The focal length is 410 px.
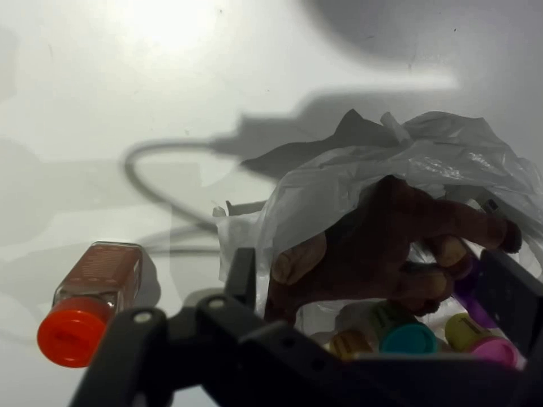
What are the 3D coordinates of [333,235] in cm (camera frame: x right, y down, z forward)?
(5.1, 2.6, 33.8)

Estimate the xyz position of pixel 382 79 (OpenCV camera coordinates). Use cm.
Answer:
(9.1, -10.2, 33.7)

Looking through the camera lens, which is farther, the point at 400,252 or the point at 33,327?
the point at 33,327

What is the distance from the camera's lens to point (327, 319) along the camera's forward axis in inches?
15.58

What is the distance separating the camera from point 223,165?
348 millimetres

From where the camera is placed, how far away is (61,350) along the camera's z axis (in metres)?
0.266

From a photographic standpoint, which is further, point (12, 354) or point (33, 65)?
point (12, 354)

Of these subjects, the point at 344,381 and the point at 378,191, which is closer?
the point at 344,381

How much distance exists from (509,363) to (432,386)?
36.5 centimetres

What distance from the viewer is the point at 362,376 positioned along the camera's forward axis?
0.259 ft

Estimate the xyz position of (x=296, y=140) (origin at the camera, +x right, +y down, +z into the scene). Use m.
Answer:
(0.021, -0.053, 0.347)

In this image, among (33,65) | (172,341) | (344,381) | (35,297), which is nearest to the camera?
(344,381)

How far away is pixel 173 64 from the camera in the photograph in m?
0.321

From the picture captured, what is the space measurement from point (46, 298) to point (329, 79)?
12.18 inches

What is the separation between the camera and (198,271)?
37.7cm

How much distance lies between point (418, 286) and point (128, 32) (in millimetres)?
303

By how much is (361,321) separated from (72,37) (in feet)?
1.123

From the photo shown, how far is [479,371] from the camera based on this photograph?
3.55 inches

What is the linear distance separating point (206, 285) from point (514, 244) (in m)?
0.264

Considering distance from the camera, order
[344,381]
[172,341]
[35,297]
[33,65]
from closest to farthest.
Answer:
[344,381] → [172,341] → [33,65] → [35,297]

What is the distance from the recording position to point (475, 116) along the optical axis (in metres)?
0.352

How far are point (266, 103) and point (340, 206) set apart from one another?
0.102 metres

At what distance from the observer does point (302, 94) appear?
33.6 centimetres
